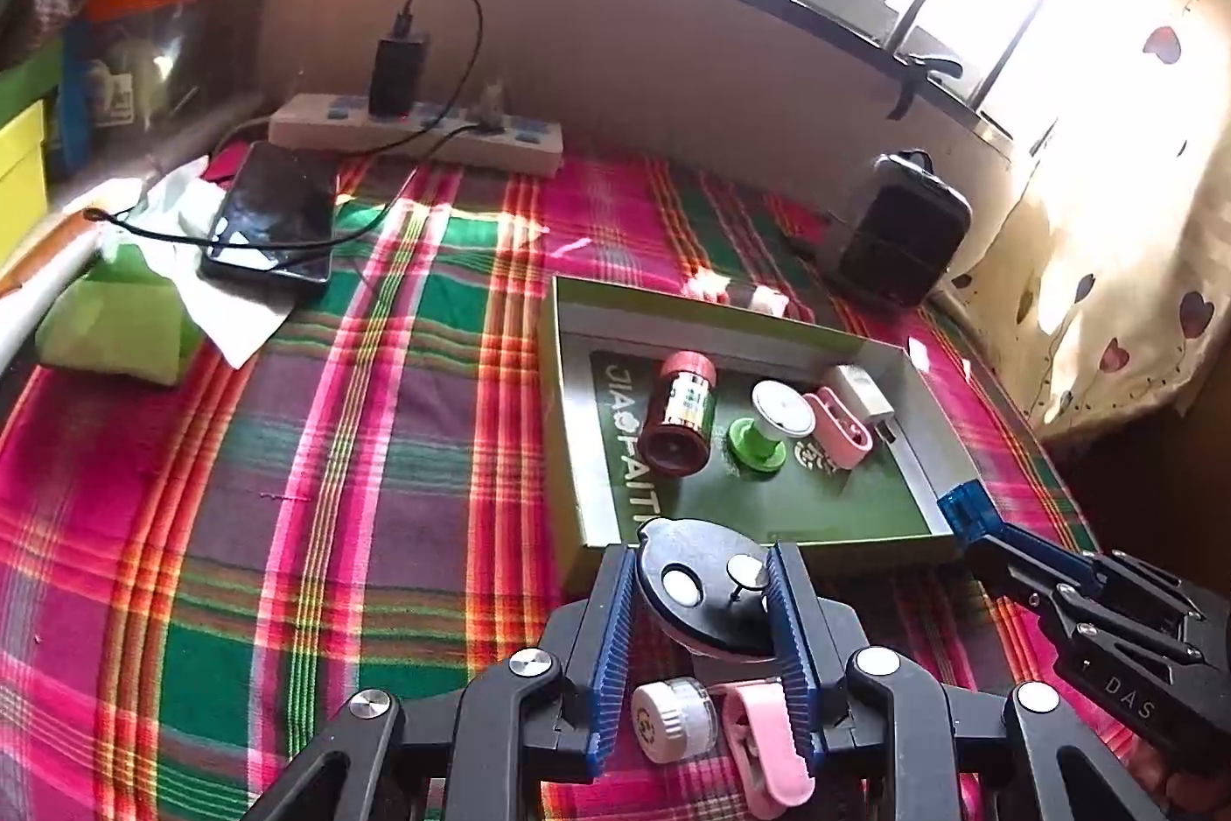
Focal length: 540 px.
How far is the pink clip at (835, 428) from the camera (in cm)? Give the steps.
Real span ≈ 4.9 cm
Edge pixels: (805, 394), (862, 459)
Span in pixels = √((862 - 805)² + (459 - 394)²) = 86 px
Distance = focal length · real span / span in pixels = 540 · 4.9 / 86 = 30.8 cm
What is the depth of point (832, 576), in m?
0.236
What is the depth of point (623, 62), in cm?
44.5
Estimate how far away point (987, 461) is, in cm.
38.1
